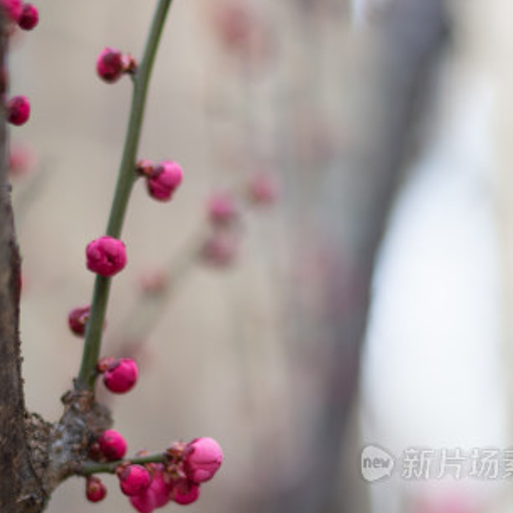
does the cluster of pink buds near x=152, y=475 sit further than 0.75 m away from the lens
No.

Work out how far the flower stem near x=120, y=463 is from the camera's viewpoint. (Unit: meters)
Maybe 0.458 m.

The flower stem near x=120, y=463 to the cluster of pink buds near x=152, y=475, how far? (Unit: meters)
Around 0.008 m.

